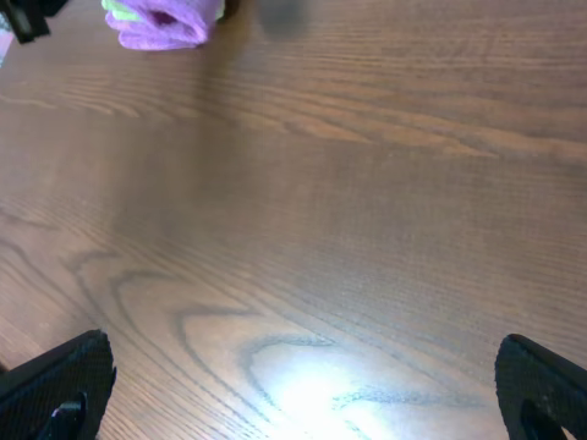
pixel (x=350, y=92) camera distance (cm):
38.6
pixel (x=86, y=271) camera distance (cm):
51.0
pixel (x=224, y=53) camera distance (cm):
49.1
pixel (x=314, y=330) camera distance (cm):
34.2
pixel (x=383, y=301) camera distance (cm):
32.0
pixel (x=126, y=148) camera distance (cm):
53.5
pixel (x=47, y=183) depth (cm):
61.0
d(pixel (x=47, y=183), pixel (x=350, y=92)) (cm):
49.3
